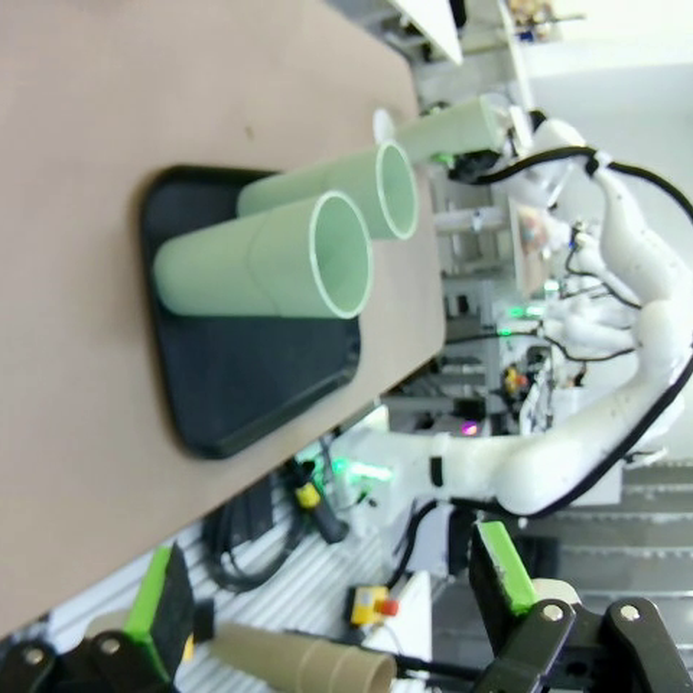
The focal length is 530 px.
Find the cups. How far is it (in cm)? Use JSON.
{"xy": [264, 264], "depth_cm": 34.0}
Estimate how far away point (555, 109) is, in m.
3.421
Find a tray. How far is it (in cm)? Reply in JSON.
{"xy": [249, 367], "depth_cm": 51.5}
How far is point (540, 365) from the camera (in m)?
2.261
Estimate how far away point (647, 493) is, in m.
4.014
